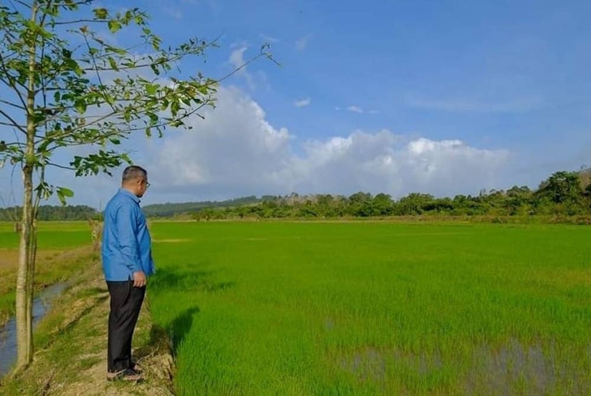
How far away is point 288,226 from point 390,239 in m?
20.8

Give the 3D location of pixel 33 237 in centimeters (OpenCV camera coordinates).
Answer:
(-216, 32, 384)

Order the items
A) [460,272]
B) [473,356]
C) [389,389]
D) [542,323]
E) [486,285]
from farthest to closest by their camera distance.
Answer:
[460,272] → [486,285] → [542,323] → [473,356] → [389,389]

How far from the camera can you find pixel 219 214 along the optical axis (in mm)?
76062

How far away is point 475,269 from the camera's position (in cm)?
1152

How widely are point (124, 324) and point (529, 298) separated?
661 centimetres

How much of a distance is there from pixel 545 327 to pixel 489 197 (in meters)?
53.7

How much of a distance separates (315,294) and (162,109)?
524cm

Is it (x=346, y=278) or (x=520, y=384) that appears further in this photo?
(x=346, y=278)

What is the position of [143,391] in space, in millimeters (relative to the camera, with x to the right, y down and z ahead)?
(-1067, 1363, 3283)

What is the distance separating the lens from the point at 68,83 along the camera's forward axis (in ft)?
11.7

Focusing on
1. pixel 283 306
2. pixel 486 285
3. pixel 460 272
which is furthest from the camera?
pixel 460 272

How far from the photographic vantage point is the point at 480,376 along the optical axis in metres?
4.21

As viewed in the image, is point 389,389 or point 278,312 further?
point 278,312

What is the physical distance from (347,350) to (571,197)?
1887 inches

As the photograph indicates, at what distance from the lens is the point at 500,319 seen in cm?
616

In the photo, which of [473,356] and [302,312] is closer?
[473,356]

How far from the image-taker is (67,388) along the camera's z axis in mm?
3477

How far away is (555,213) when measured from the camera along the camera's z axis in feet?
132

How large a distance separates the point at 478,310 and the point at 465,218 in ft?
139

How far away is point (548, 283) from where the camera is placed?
30.2ft

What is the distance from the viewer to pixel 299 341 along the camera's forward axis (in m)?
5.02

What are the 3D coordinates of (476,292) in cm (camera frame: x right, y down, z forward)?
(314, 165, 810)
